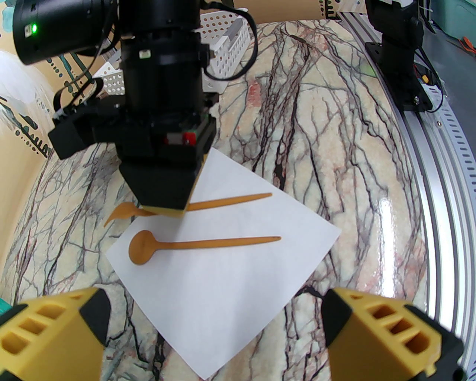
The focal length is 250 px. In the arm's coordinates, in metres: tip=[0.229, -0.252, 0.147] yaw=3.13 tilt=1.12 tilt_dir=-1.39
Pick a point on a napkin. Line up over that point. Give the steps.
Napkin: at (222, 283)
Going straight down, the gripper lands at: (261, 314)
Gap right in the image ≈ -0.035 m
Gap up in the image ≈ 0.036 m
Image right, in the arm's axes = (cos(yaw), sin(yaw)) = (cos(3.13), sin(3.13)) = (-1.000, 0.012)
Image up, in the arm's axes = (-sin(yaw), cos(yaw)) = (-0.012, -1.000)
Move = gap right × image right + gap up × image up = -0.035 × (-1.000, 0.012) + 0.036 × (-0.012, -1.000) = (0.035, -0.036) m
New position = tip + move = (0.229, -0.252) + (0.035, -0.036) = (0.264, -0.288) m
Distance to move = √(0.035² + (-0.036)²) = 0.050 m
Lined up before the move (within 0.02 m)? 0.050 ≥ 0.02, so no
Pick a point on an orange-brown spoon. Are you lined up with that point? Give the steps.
Orange-brown spoon: at (200, 243)
Going straight down, the gripper lands at: (261, 314)
Gap right in the image ≈ -0.057 m
Gap up in the image ≈ 0.081 m
Image right, in the arm's axes = (cos(yaw), sin(yaw)) = (cos(3.13), sin(3.13)) = (-1.000, 0.012)
Image up, in the arm's axes = (-sin(yaw), cos(yaw)) = (-0.012, -1.000)
Move = gap right × image right + gap up × image up = -0.057 × (-1.000, 0.012) + 0.081 × (-0.012, -1.000) = (0.056, -0.082) m
New position = tip + move = (0.229, -0.252) + (0.056, -0.082) = (0.285, -0.334) m
Distance to move = √(0.056² + (-0.082)²) = 0.099 m
Lined up (within 0.02 m)? 0.099 ≥ 0.02, so no
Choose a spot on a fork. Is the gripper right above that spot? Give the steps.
Fork: at (230, 200)
Going straight down, the gripper lands at: (261, 314)
Gap right in the image ≈ -0.022 m
Gap up in the image ≈ 0.127 m
Image right, in the arm's axes = (cos(yaw), sin(yaw)) = (cos(3.13), sin(3.13)) = (-1.000, 0.012)
Image up, in the arm's axes = (-sin(yaw), cos(yaw)) = (-0.012, -1.000)
Move = gap right × image right + gap up × image up = -0.022 × (-1.000, 0.012) + 0.127 × (-0.012, -1.000) = (0.020, -0.127) m
New position = tip + move = (0.229, -0.252) + (0.020, -0.127) = (0.249, -0.379) m
Distance to move = √(0.020² + (-0.127)²) = 0.129 m
Lined up (within 0.02 m)? 0.129 ≥ 0.02, so no
